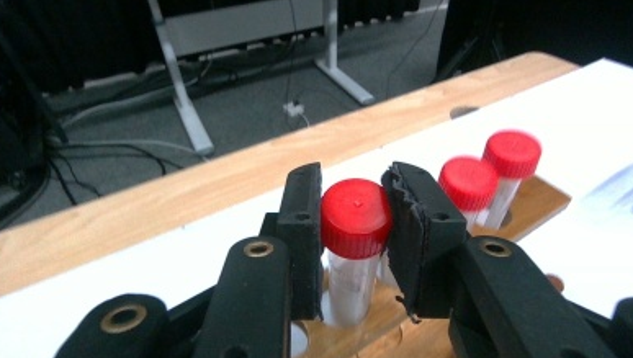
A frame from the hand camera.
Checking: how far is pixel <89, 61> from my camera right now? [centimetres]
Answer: 172.1 centimetres
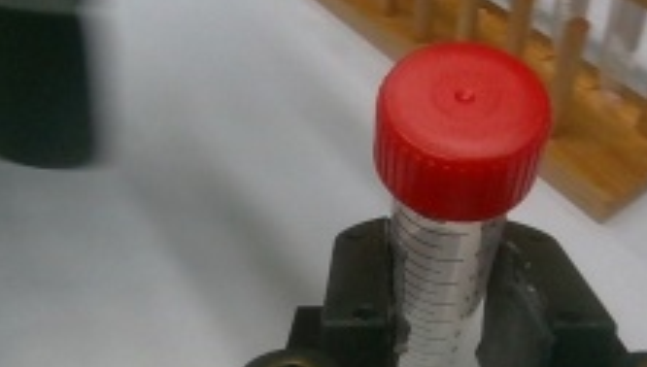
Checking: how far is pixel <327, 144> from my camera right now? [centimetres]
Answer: 30.9 centimetres
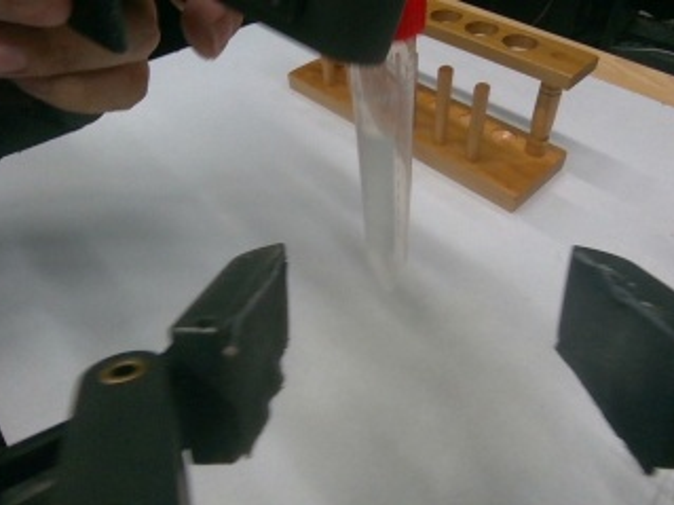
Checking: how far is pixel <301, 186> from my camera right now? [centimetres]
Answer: 33.6 centimetres
